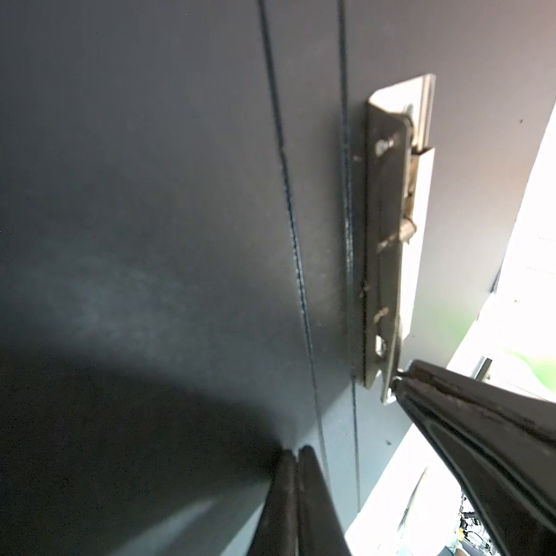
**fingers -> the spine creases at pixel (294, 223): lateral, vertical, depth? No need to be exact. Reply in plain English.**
0.00 m to the right, 0.07 m up and 0.00 m forward in the gripper frame.

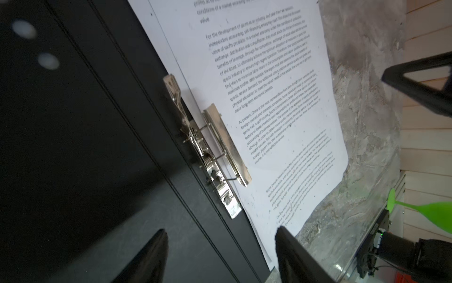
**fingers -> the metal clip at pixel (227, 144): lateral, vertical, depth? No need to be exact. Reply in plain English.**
0.01 m to the right, 0.03 m up and 0.06 m forward in the gripper frame.

